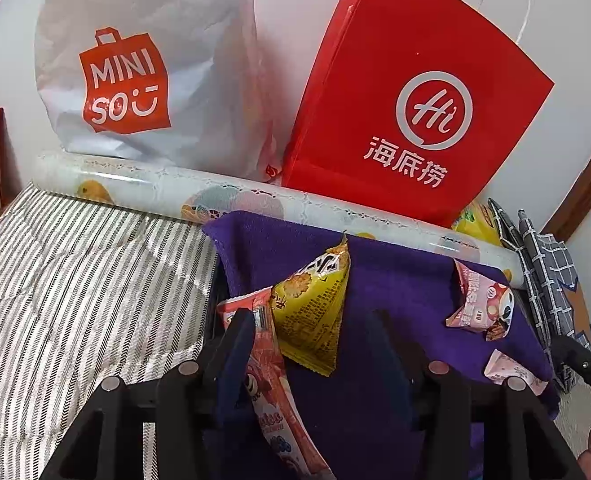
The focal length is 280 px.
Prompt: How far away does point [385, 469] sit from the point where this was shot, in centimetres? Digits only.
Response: 12

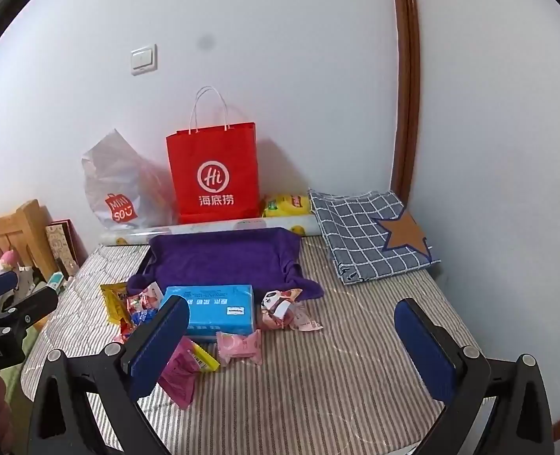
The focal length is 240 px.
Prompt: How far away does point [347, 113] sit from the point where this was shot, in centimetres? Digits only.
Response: 64

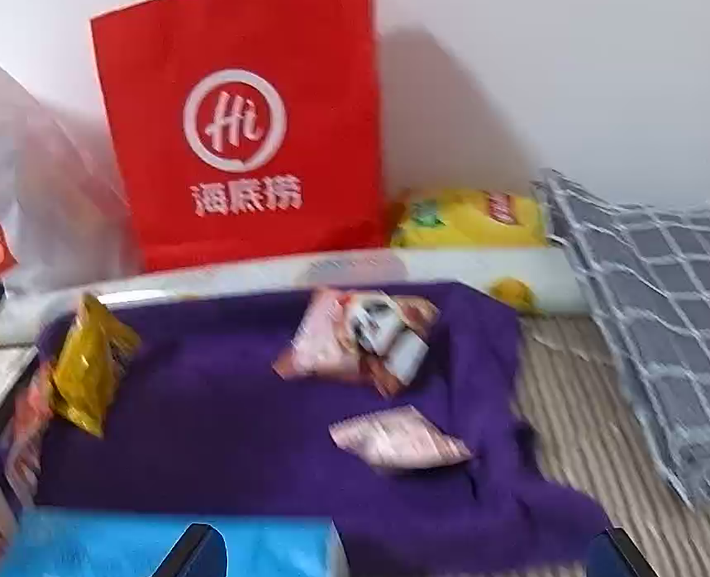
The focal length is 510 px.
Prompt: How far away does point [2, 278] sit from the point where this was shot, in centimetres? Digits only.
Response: 42

